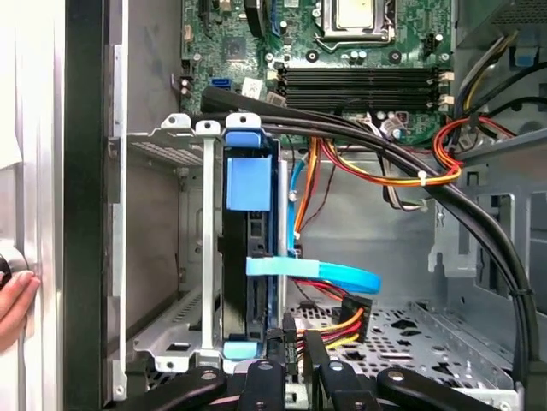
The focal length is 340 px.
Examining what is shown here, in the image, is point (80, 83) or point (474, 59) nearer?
point (80, 83)

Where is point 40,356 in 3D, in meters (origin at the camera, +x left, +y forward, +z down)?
(0.235, 0.337, 0.148)

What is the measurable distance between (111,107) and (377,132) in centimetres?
18.4

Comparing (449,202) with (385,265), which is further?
(385,265)

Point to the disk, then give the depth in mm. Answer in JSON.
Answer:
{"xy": [249, 300], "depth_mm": 176}

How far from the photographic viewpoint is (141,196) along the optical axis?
9.28 inches

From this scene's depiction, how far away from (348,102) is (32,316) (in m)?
0.372

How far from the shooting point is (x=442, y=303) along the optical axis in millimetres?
315

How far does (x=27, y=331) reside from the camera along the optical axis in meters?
0.338

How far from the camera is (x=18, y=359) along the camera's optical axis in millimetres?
337

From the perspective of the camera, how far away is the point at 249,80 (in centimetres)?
24.0

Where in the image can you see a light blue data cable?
(317, 271)

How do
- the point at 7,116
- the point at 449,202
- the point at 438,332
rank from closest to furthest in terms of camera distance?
the point at 449,202, the point at 438,332, the point at 7,116

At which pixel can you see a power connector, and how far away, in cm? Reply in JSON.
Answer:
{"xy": [350, 312], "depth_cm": 18.1}

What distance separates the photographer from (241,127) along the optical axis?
167 millimetres

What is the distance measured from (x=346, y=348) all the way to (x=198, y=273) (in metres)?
0.159

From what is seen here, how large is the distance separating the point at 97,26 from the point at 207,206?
9.8cm

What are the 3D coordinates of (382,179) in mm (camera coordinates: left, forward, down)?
(-74, 228, -21)

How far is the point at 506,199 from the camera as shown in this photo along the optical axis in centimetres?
27.6

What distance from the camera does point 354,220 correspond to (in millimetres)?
323
